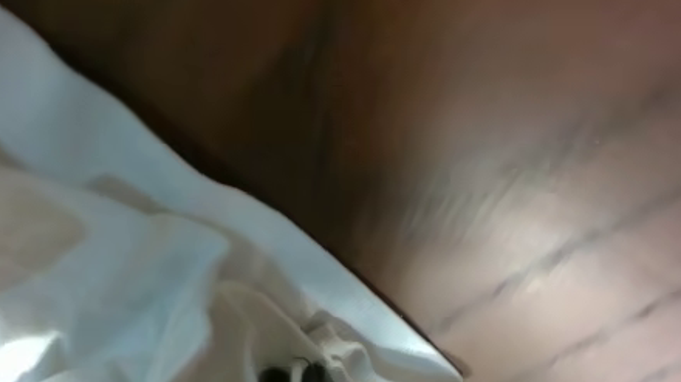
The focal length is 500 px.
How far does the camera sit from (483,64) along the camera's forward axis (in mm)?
73

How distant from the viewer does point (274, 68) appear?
0.239 ft

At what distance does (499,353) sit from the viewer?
9.5 centimetres

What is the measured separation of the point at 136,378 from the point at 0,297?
0.027 meters

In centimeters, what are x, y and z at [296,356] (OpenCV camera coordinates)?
(-0.8, 2.9, 8.6)

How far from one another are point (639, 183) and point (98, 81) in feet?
0.274

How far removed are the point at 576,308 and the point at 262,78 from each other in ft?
0.219

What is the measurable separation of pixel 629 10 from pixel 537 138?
0.77 inches

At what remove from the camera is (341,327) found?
8.8 cm

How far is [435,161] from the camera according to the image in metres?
0.079

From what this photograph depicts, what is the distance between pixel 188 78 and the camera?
7.3 cm

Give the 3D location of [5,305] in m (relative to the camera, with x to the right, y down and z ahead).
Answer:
(-0.057, 0.019, 0.079)

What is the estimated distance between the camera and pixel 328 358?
8.9cm

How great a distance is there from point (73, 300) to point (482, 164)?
0.070 metres

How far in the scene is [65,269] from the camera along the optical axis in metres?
0.079

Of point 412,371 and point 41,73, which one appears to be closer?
point 41,73

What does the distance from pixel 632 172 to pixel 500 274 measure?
2.5 centimetres

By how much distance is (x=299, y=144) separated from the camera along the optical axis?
0.077 metres

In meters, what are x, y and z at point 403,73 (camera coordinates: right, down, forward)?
(0.009, -0.017, 0.074)

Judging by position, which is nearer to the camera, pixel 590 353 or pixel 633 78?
pixel 633 78
